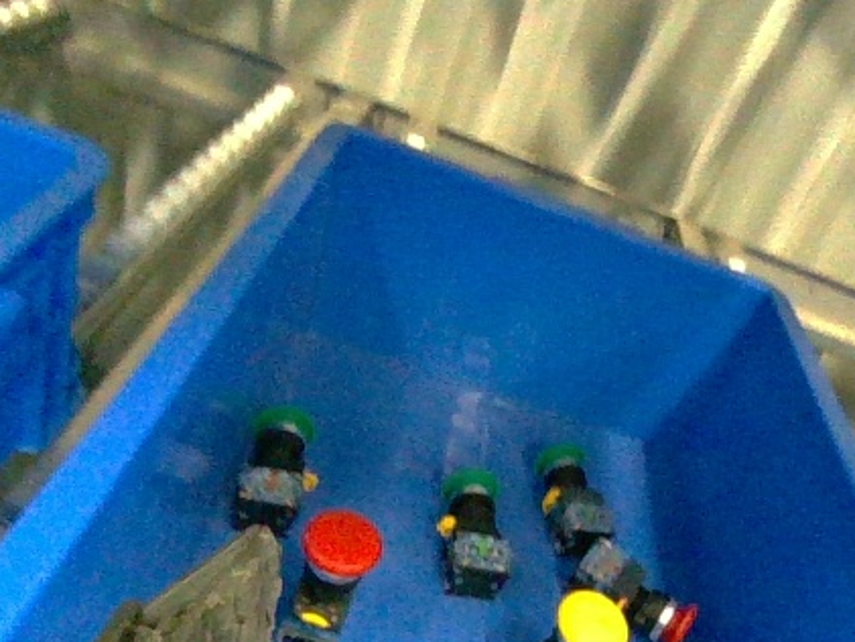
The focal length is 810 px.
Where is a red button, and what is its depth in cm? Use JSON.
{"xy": [340, 541], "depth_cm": 41.0}
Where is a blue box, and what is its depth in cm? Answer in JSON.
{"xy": [453, 317], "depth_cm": 63.1}
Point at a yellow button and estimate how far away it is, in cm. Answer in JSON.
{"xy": [594, 626], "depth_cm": 42.8}
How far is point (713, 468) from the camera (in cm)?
58.1
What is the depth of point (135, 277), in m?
0.588
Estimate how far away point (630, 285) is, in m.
0.619
